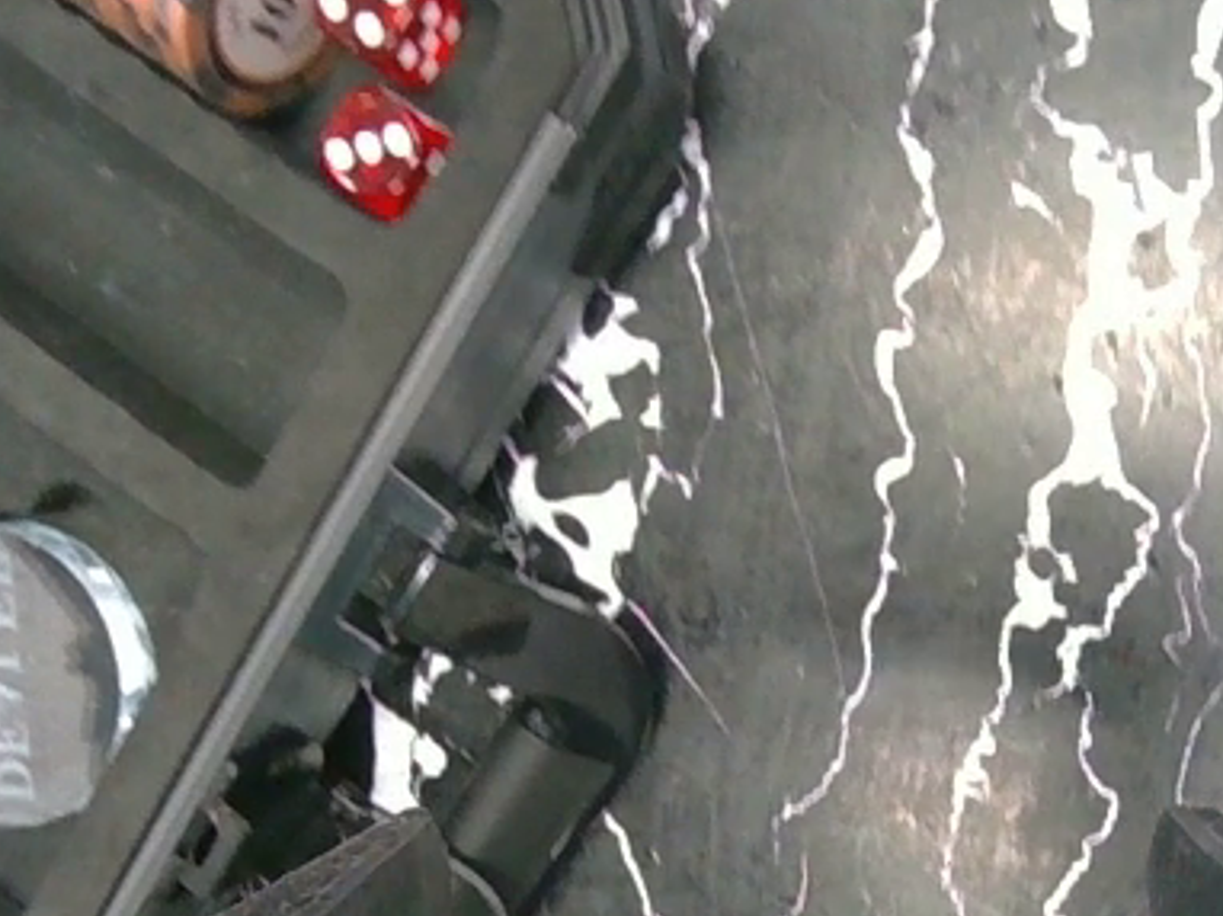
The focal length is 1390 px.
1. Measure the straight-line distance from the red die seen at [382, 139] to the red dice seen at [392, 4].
2.1 centimeters.
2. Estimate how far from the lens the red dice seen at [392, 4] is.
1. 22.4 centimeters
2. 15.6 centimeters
1
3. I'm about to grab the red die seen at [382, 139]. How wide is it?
2.0 centimeters.
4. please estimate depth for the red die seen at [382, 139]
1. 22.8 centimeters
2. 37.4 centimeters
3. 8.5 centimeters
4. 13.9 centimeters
1
